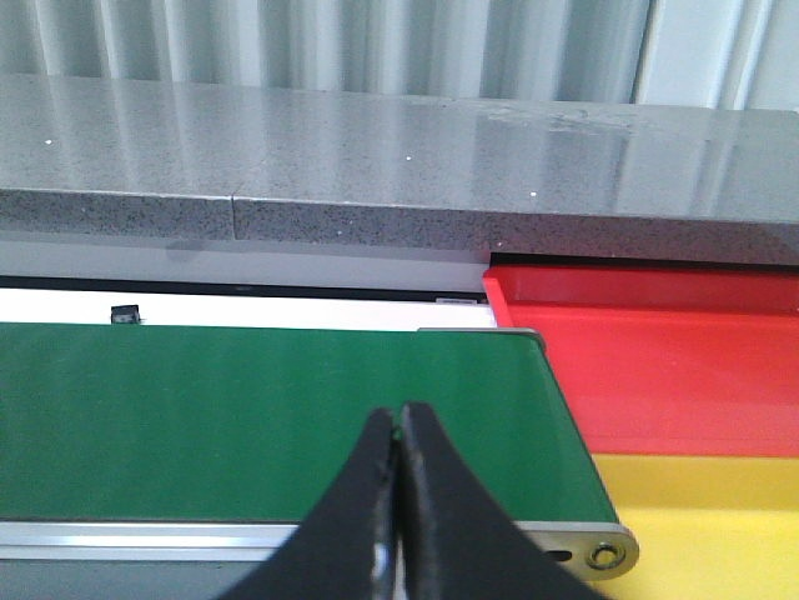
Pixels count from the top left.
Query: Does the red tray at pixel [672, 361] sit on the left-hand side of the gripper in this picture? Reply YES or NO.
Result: NO
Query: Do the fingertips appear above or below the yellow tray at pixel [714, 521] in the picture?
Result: above
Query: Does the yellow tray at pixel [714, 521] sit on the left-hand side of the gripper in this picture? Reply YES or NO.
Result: NO
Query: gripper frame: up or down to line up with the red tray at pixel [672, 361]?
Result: down
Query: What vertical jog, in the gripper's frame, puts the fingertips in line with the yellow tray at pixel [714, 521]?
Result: down by 16.8 cm
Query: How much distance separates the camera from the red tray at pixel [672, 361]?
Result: about 48.6 cm
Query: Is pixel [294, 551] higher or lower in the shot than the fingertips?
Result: lower
